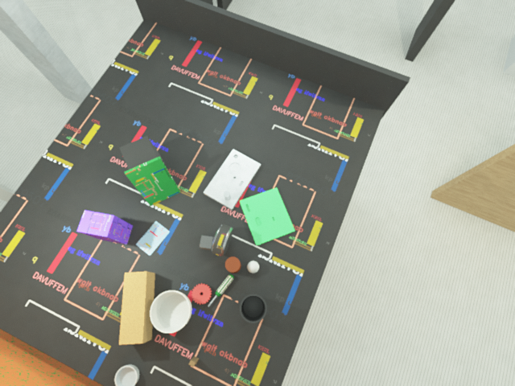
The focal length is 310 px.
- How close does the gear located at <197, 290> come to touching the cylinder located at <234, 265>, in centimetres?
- 6.7 cm
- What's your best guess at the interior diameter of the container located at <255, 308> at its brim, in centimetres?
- 5.8 cm
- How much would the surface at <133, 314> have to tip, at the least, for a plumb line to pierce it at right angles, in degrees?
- 0 degrees
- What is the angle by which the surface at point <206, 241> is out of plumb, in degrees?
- 90 degrees
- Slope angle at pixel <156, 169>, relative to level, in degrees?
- 71 degrees
